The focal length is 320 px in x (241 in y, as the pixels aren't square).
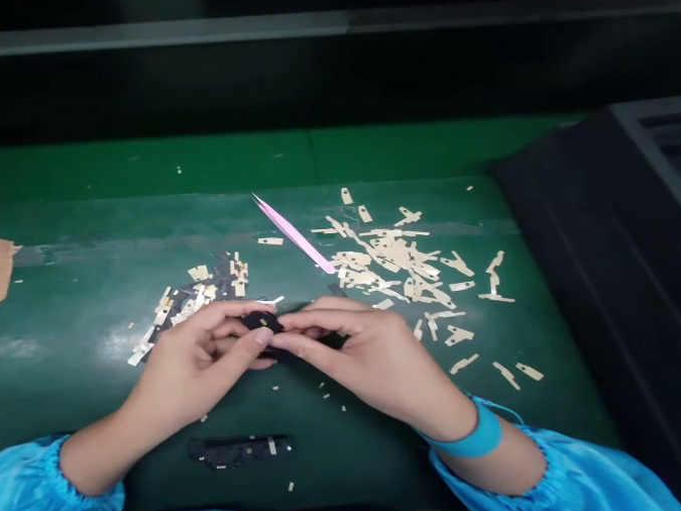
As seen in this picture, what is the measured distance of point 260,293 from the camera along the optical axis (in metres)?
0.303

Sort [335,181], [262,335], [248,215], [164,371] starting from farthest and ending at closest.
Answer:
1. [335,181]
2. [248,215]
3. [262,335]
4. [164,371]

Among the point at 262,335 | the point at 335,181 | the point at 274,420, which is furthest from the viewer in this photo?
the point at 335,181

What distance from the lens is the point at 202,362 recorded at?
0.670 ft

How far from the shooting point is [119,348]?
242mm

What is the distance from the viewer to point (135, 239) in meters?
0.287

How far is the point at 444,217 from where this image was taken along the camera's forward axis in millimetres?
396

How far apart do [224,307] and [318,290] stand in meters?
0.116

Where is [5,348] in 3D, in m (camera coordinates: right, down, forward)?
(-0.297, 0.110, 0.211)

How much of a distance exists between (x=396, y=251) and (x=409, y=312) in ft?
0.268

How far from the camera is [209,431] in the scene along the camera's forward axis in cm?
24.0

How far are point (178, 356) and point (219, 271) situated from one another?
12.9 cm

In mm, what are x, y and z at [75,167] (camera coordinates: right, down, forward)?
(-304, -143, 320)

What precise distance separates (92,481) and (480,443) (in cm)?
24.6

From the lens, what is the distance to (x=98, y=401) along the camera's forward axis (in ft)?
0.720

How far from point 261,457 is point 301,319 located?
152 millimetres

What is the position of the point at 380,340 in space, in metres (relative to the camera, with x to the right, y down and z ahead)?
(0.024, 0.073, 0.221)

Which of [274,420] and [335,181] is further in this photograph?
[335,181]

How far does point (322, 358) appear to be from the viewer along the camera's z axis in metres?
0.230

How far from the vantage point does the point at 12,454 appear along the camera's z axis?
0.507ft

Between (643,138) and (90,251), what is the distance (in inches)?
18.23

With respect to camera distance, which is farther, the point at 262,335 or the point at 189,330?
the point at 262,335

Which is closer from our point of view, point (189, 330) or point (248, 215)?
point (189, 330)
